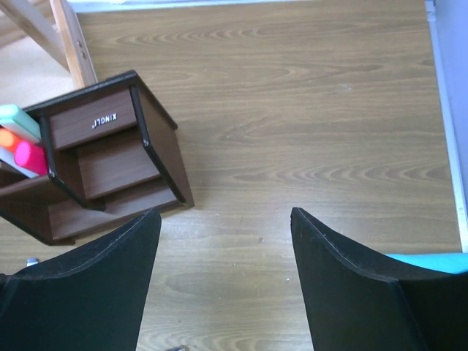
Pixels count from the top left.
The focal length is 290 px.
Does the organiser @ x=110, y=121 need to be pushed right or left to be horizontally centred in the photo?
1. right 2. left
1. right
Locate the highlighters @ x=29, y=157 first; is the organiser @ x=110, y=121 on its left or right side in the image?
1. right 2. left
1. right
